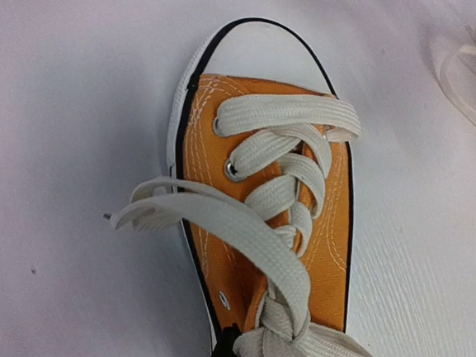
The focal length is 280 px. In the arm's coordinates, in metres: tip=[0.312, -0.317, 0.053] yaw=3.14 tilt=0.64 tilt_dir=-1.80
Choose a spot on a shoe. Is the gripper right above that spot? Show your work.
Shoe: pixel (258, 185)
Spot straight below the gripper: (257, 335)
Offset right in the image ~ 0.000 m
Offset up in the image ~ 0.055 m
Image right, in the arm's axes = (cos(yaw), sin(yaw)) = (cos(3.14), sin(3.14)) = (-1.000, 0.002)
Image up, in the arm's axes = (-sin(yaw), cos(yaw)) = (-0.002, -1.000)
Move = offset right * image right + offset up * image up = 0.000 * (-1.000, 0.002) + 0.055 * (-0.002, -1.000) = (0.000, -0.055) m
Goal = tip + move = (0.312, -0.317) + (0.000, -0.055) = (0.312, -0.372) m
Distance to move = sqrt(0.000**2 + (-0.055)**2) = 0.055 m
Lined up (within 0.02 m)? 0.055 >= 0.02, so no
